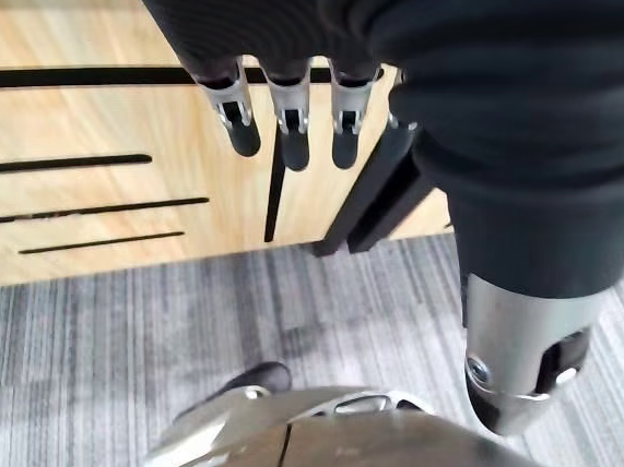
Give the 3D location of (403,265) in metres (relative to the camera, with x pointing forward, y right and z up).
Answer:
(0.779, 0.220, -0.078)

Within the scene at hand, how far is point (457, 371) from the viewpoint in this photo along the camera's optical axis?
0.688m

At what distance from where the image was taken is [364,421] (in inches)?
7.43

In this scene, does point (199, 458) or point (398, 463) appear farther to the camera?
point (199, 458)

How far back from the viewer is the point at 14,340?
1.981 feet

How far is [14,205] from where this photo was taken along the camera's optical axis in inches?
15.32

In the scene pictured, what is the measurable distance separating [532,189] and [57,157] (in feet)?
1.325

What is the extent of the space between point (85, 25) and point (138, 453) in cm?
61.7

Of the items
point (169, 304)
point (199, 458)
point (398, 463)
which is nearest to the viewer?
point (398, 463)

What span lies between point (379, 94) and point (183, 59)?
0.273 metres

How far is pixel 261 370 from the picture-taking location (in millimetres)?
630

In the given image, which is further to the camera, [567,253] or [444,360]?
[444,360]

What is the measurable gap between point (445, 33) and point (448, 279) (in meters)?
0.803

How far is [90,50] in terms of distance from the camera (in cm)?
25.3

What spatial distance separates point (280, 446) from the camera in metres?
0.188

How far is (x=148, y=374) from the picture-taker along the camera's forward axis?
0.610 metres

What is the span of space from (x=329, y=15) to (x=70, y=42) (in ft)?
0.866

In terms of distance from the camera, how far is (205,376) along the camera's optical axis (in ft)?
2.033

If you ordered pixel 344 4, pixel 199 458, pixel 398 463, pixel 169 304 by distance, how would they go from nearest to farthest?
1. pixel 344 4
2. pixel 398 463
3. pixel 199 458
4. pixel 169 304

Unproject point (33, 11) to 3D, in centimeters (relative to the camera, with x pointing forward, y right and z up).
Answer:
(22.3, -17.8, 14.2)

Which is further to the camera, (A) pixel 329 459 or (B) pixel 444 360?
(B) pixel 444 360

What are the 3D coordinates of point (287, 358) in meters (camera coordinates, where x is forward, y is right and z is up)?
(0.652, -0.047, -0.249)

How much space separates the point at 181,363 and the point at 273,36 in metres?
0.660
